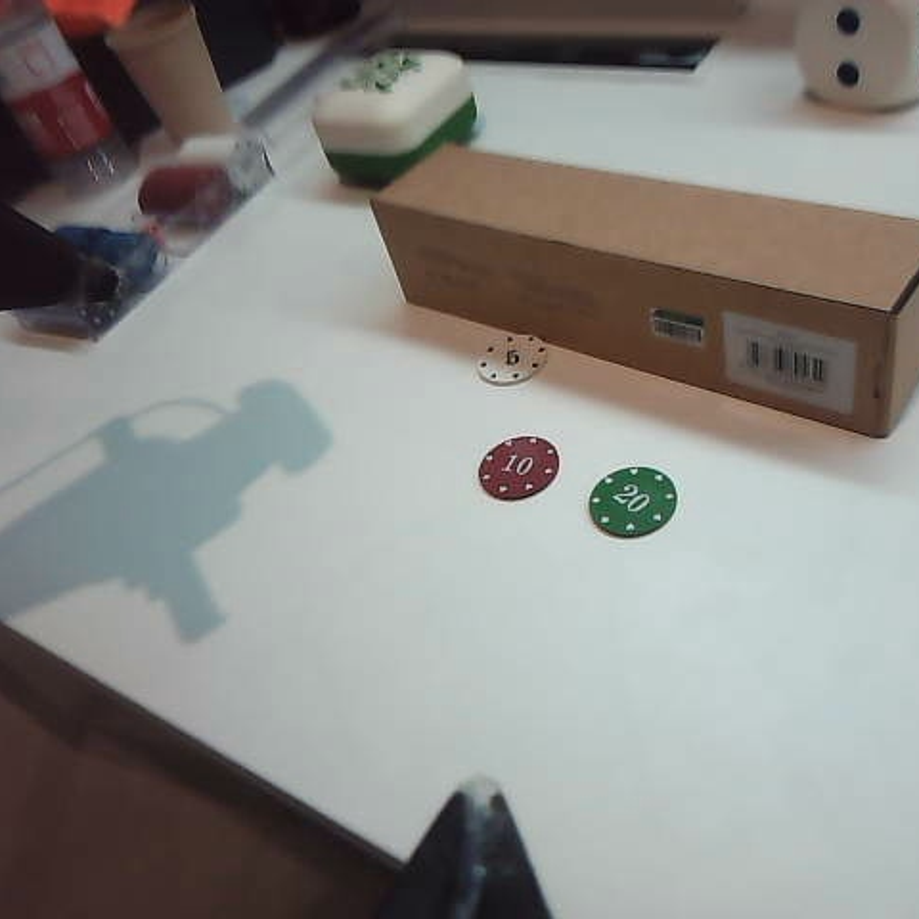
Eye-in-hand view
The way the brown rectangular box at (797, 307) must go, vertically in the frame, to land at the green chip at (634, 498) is down.
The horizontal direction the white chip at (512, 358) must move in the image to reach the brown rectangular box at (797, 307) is right.
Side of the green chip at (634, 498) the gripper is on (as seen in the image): left
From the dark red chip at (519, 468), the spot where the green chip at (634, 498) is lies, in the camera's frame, 5.1 centimeters to the right, 1.3 centimeters down and 2.8 centimeters back.
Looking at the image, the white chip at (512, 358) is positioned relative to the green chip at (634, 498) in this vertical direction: up.
